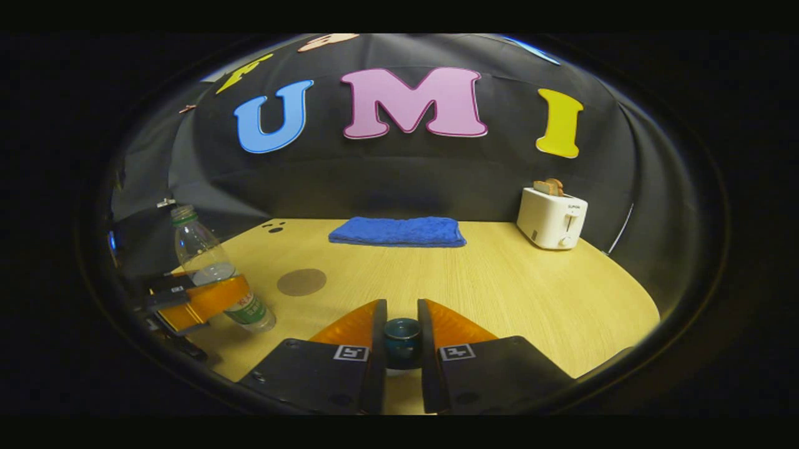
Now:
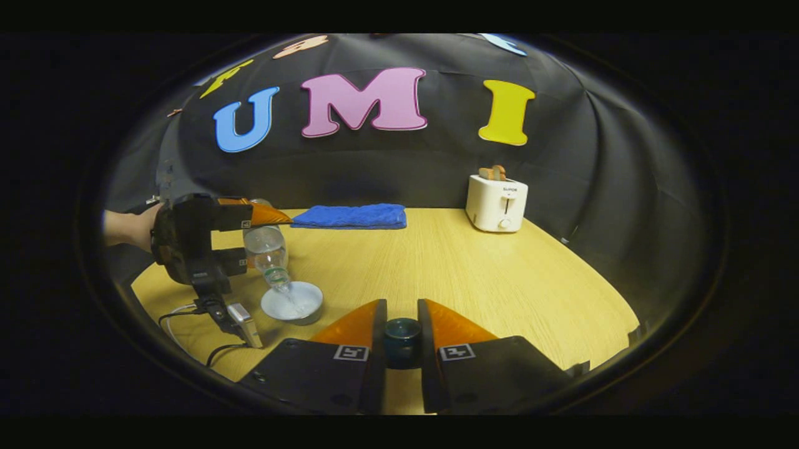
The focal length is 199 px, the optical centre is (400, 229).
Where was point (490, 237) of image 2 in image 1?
[550, 254]
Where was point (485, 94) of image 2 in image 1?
[541, 103]
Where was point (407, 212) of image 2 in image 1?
[460, 227]
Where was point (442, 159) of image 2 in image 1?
[498, 170]
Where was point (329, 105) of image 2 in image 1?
[377, 102]
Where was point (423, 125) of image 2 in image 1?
[483, 132]
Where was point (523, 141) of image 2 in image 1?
[575, 153]
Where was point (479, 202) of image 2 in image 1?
[541, 219]
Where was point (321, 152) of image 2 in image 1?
[363, 157]
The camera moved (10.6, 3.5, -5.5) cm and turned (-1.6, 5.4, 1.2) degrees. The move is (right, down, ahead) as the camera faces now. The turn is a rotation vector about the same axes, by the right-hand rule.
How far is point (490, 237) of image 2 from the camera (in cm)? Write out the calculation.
Match in image 1: (550, 254)
Lens distortion: too large to triangulate
Estimated depth ≈ 48.0 cm
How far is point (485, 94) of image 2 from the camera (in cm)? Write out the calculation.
Match in image 1: (541, 103)
Lens distortion: too large to triangulate
Estimated depth ≈ 45.2 cm
